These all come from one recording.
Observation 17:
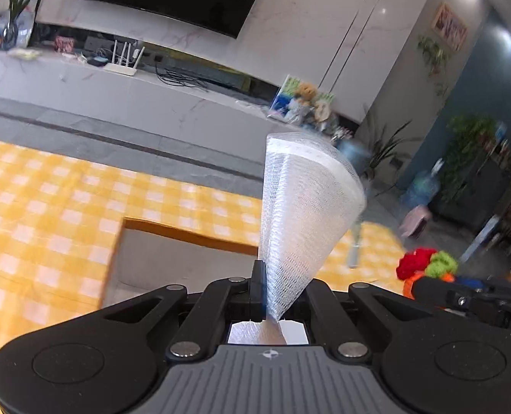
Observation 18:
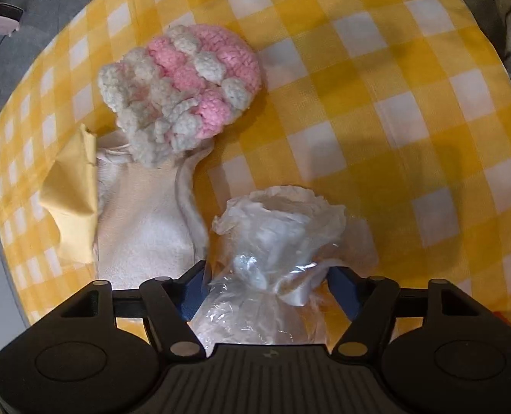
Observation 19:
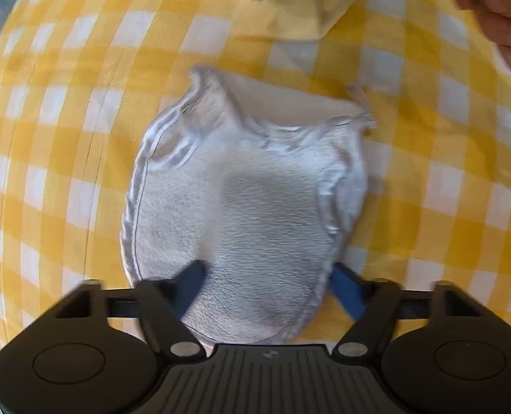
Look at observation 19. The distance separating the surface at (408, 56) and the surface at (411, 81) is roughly 0.02 meters.
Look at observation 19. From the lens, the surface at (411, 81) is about 0.18 meters away.
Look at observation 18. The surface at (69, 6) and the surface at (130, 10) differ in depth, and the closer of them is the surface at (130, 10).
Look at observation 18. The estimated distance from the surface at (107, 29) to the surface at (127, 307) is 0.23 meters.
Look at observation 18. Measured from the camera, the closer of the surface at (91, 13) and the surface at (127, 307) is the surface at (127, 307).
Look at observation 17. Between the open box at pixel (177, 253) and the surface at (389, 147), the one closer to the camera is the open box at pixel (177, 253).
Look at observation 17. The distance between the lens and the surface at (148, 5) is 1.23 meters.
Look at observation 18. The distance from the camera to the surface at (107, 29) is 0.19 meters.
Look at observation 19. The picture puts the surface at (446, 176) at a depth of 0.18 meters.
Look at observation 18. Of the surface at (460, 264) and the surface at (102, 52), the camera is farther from the surface at (102, 52).
